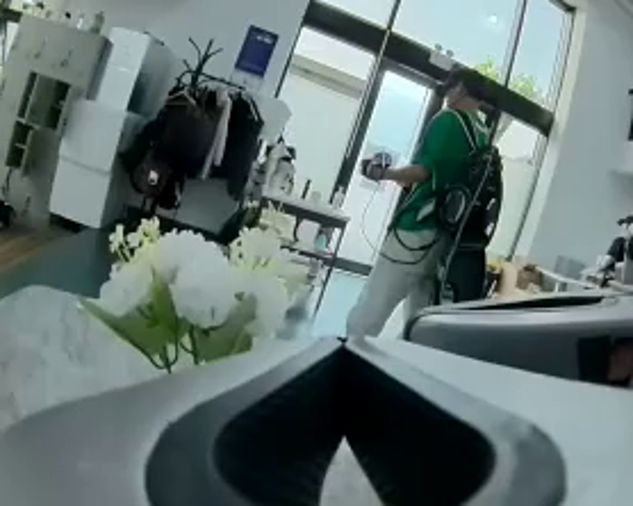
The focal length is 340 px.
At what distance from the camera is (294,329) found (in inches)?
98.64

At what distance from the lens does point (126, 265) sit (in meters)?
0.215

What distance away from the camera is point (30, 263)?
6.183ft

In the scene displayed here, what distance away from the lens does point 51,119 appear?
2336 mm

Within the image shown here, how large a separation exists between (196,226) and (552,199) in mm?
4289

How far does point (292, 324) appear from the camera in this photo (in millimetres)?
2552

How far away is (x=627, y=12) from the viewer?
3.081m

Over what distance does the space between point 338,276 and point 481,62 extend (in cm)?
314.9

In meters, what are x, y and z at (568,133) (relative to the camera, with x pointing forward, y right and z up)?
(3.661, 3.326, 1.429)

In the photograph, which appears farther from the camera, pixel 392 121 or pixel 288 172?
pixel 392 121

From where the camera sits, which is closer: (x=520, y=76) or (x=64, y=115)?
(x=64, y=115)

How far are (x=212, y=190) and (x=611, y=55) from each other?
5707 millimetres

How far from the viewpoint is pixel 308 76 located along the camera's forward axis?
3.361 meters

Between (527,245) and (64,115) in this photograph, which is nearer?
(64,115)

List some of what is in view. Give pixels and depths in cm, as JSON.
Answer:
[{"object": "flowers", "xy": [192, 288], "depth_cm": 19.4}]

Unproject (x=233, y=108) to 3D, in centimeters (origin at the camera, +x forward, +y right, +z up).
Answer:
(281.3, -75.7, 125.4)

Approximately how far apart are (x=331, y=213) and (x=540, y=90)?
360.5cm

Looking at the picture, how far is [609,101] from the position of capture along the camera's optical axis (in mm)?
3611
